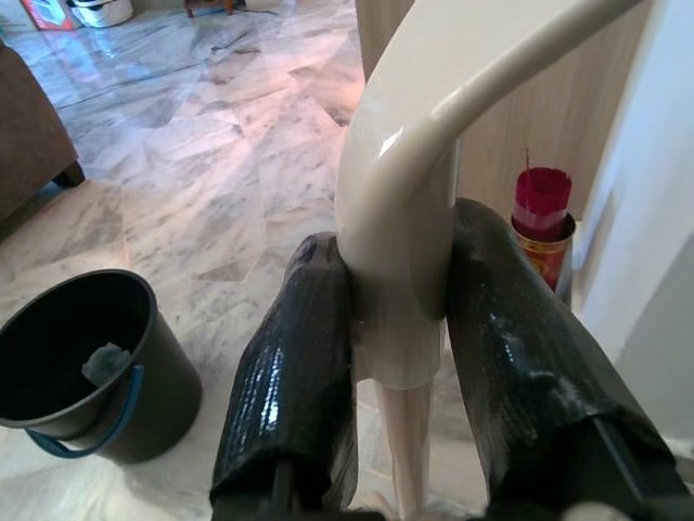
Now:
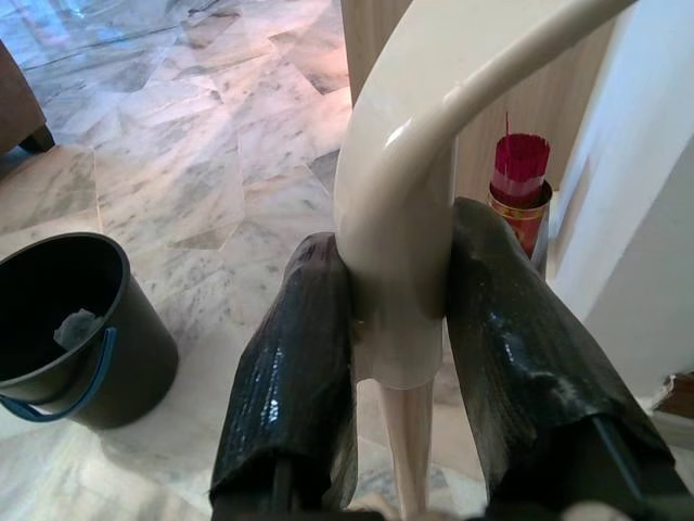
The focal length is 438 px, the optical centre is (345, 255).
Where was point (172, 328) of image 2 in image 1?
[196, 361]
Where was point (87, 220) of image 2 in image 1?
[114, 253]
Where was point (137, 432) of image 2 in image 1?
[161, 467]
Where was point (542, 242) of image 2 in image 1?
[566, 274]
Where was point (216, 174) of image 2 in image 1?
[238, 206]
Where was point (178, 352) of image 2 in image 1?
[201, 385]
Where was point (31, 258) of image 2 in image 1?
[64, 294]
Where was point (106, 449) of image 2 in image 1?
[131, 485]
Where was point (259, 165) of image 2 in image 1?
[281, 197]
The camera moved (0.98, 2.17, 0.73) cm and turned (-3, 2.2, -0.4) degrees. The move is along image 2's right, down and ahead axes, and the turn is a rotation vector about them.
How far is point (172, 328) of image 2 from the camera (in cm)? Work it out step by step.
In image 1: (196, 361)
Lens distortion: small
Without the rotation = (196, 361) rotated by (3, -2.2, 0.4) degrees = (178, 337)
Disparity in y = 337 - 328 = 9 px, too small to triangulate
Depth ≈ 97.9 cm
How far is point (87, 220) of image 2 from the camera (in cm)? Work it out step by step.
In image 1: (114, 253)
Lens distortion: small
Without the rotation = (114, 253) rotated by (3, -2.2, 0.4) degrees = (92, 228)
Disparity in y = 228 - 220 = 8 px, too small to triangulate
Depth ≈ 126.2 cm
